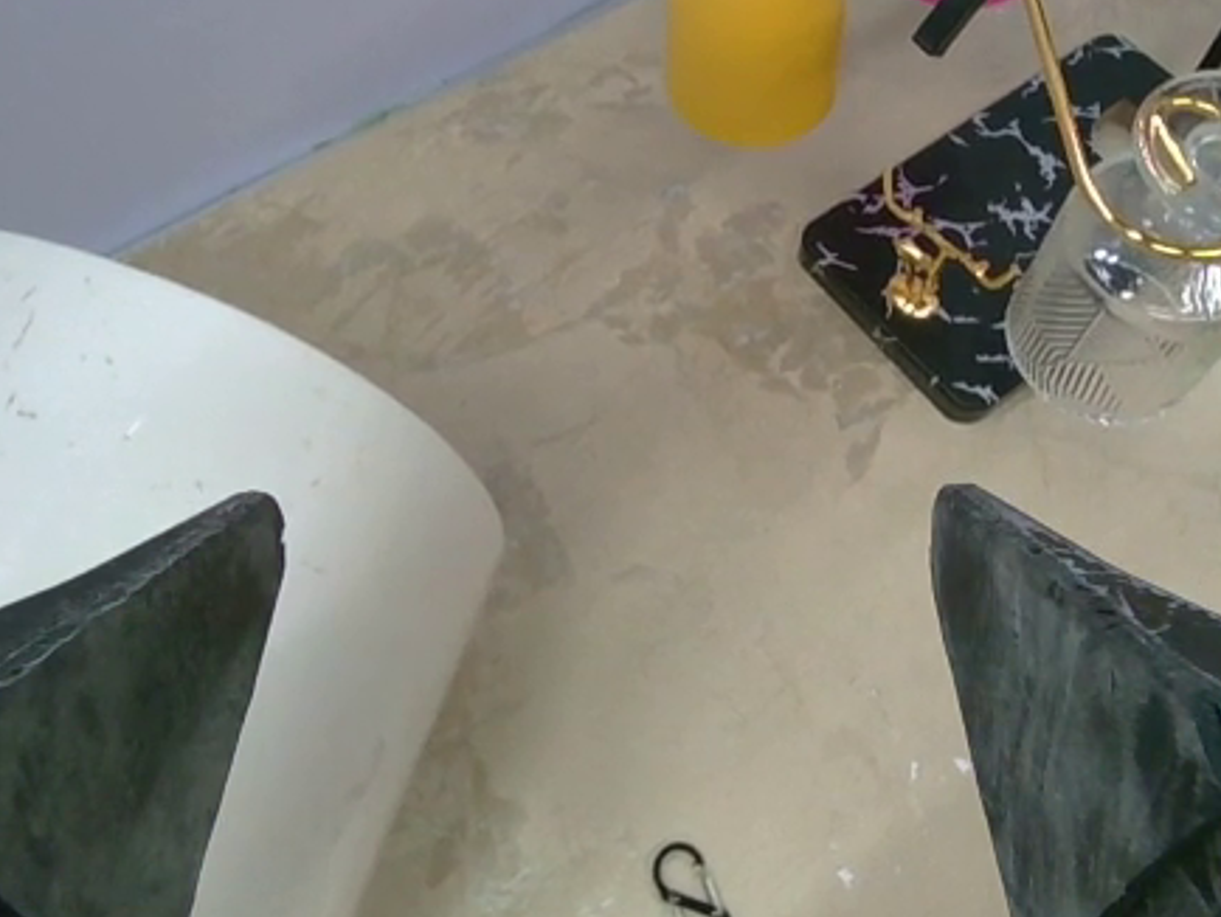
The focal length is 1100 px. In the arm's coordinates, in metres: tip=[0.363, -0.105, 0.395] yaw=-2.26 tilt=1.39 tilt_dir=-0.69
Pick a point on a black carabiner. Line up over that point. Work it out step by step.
Black carabiner: at (679, 898)
Going straight down, the gripper lands at: (647, 850)
Gap right in the picture ~ 0.014 m
Gap up in the picture ~ -0.018 m
Picture right, in the arm's axes = (cos(yaw), sin(yaw)) = (cos(-2.26), sin(-2.26)) = (-0.636, -0.772)
Picture up, in the arm's axes = (-sin(yaw), cos(yaw)) = (0.772, -0.636)
Move = gap right * picture right + gap up * picture up = 0.014 * (-0.636, -0.772) + (-0.018) * (0.772, -0.636) = (-0.023, 0.001) m
Target = tip + move = (0.363, -0.105) + (-0.023, 0.001) = (0.340, -0.104) m
Length of the move = sqrt((-0.023)**2 + 0.001**2) = 0.023 m
Lined up before the move (within 0.02 m)? 0.023 >= 0.02, so no
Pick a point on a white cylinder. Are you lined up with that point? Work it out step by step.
White cylinder: at (26, 406)
Going straight down, the gripper lands at: (647, 850)
Gap right in the picture ~ -0.163 m
Gap up in the picture ~ 0.081 m
Picture right, in the arm's axes = (cos(yaw), sin(yaw)) = (cos(-2.26), sin(-2.26)) = (-0.636, -0.772)
Picture up, in the arm's axes = (-sin(yaw), cos(yaw)) = (0.772, -0.636)
Move = gap right * picture right + gap up * picture up = -0.163 * (-0.636, -0.772) + 0.081 * (0.772, -0.636) = (0.166, 0.074) m
Target = tip + move = (0.363, -0.105) + (0.166, 0.074) = (0.529, -0.031) m
Length of the move = sqrt(0.166**2 + 0.074**2) = 0.182 m
Lined up (within 0.02 m)? 0.182 >= 0.02, so no
